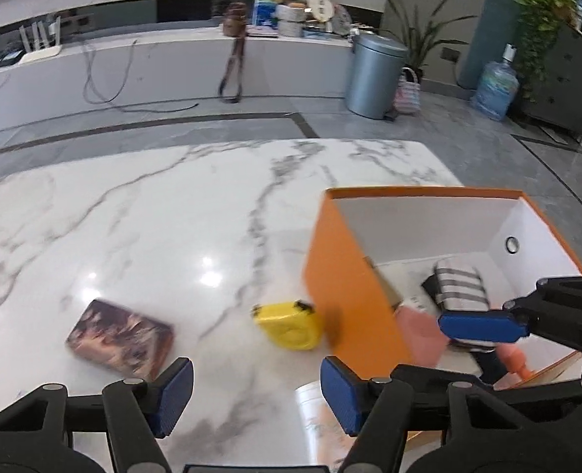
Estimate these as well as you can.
**Point [321, 168] — depth (cm)? Number only.**
56.8

**Camera distance of the spot located at [459, 284] (cm)? Number only.**
34.6

**Is the separation between the orange box located at [348, 288] and the camera under 60 cm? Yes or no?**
yes

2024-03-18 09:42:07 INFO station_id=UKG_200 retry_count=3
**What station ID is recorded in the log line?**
UKG_200

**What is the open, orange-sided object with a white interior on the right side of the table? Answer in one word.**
Box

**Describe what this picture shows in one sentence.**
A robot gripper is over a white marbled tabletop with a few small items and an open container holding several things, with a grey bin and a large water bottle on the floor behind.

